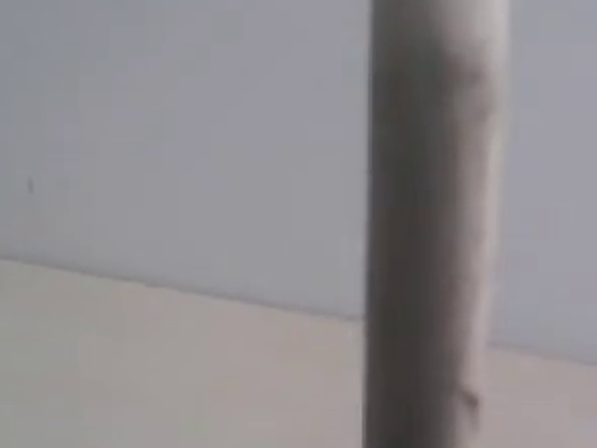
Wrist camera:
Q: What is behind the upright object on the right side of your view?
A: a plain, smooth background
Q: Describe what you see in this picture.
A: A blurry, upright, grey-brown cylindrical object stands close to the camera right of centre, in front of a plain background that is bluish-grey above and beige below.
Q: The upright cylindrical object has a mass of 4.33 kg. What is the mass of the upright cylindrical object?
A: 4.33 kg
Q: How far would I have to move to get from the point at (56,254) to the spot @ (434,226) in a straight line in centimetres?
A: 47.4
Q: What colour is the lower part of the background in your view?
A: It is a pale beige.
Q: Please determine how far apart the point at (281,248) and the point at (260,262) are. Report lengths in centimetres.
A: 1.4
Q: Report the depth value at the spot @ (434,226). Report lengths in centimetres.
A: 7.8
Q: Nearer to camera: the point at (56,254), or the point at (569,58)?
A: point at (569,58)
